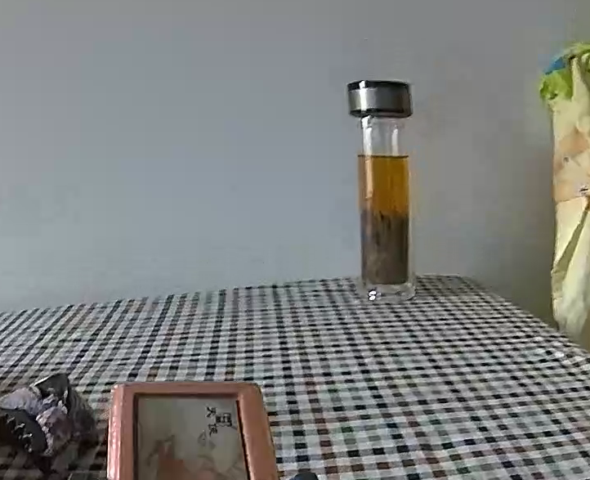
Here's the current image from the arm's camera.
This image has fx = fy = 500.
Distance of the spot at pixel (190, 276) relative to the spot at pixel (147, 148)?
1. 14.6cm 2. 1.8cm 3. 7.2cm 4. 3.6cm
1
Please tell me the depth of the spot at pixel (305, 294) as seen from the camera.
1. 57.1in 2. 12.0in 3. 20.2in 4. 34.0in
3
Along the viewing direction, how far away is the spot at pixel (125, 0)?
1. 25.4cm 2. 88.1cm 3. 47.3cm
3
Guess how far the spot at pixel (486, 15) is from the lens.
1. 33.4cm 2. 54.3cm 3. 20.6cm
2
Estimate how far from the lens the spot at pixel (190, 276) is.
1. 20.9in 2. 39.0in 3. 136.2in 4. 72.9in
1
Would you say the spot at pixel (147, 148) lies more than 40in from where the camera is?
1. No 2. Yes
1
